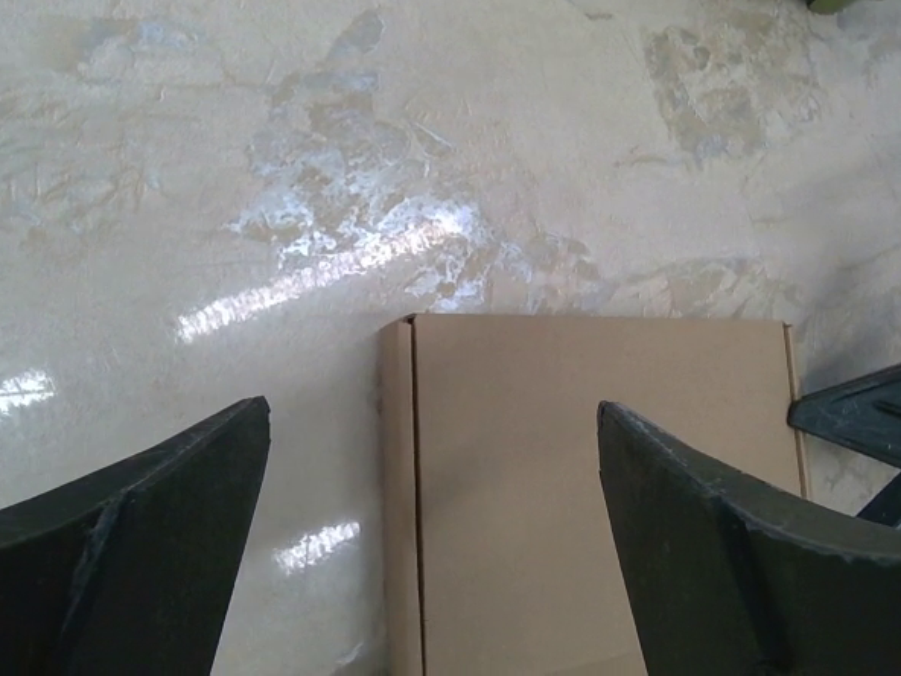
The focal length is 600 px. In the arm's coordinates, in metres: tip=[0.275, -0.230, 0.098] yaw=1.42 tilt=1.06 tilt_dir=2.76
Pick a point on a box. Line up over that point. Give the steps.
Box: at (506, 583)
Spot straight below the gripper: (353, 415)
Offset right in the picture ≈ 0.052 m
Offset up in the picture ≈ -0.061 m
Picture right, in the arm's axes = (cos(yaw), sin(yaw)) = (cos(1.42), sin(1.42)) = (0.150, 0.989)
Picture up, in the arm's axes = (-sin(yaw), cos(yaw)) = (-0.989, 0.150)
Move = offset right × picture right + offset up × picture up = 0.052 × (0.150, 0.989) + (-0.061) × (-0.989, 0.150) = (0.068, 0.042) m
Goal = tip + move = (0.275, -0.230) + (0.068, 0.042) = (0.343, -0.188) m
Distance to move = √(0.068² + 0.042²) = 0.080 m
Lined up before the move (within 0.02 m)? 0.080 ≥ 0.02, so no
